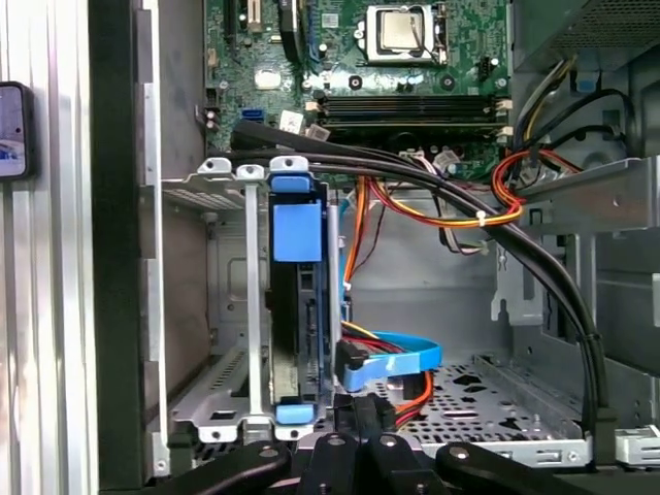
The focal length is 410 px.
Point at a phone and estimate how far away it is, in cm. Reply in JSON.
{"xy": [17, 100], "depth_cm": 32.7}
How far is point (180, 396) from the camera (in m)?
0.237
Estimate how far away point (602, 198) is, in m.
0.222
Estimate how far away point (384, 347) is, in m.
0.225
